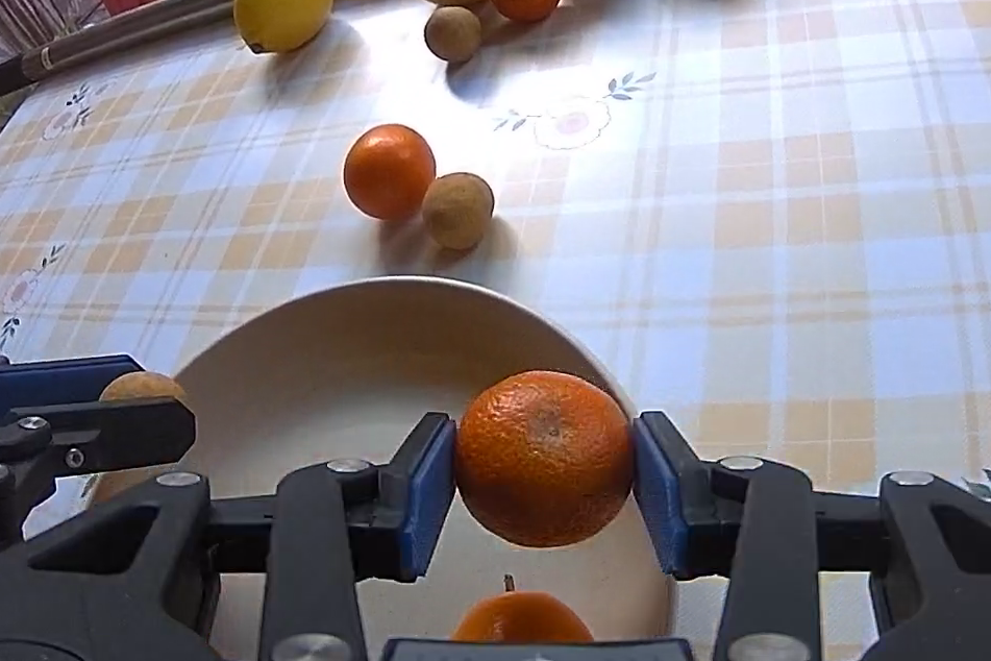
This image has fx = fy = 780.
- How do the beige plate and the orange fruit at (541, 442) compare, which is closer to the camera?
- the orange fruit
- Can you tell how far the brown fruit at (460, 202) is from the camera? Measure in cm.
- about 27 centimetres
